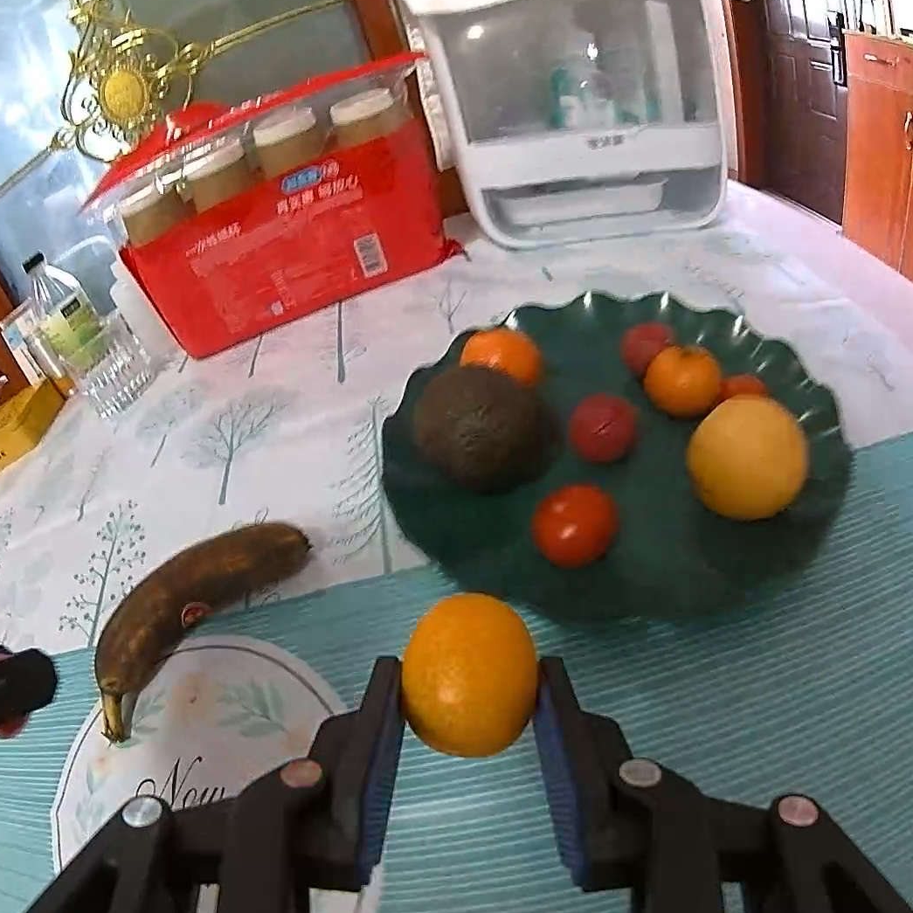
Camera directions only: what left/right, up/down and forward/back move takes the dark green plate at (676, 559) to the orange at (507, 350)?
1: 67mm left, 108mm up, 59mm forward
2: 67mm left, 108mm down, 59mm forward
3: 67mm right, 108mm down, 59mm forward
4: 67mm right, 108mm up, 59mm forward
1

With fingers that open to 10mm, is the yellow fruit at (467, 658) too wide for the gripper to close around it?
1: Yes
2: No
1

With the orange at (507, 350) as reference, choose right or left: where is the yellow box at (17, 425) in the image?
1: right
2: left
2

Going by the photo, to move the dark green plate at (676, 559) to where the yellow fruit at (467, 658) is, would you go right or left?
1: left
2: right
1

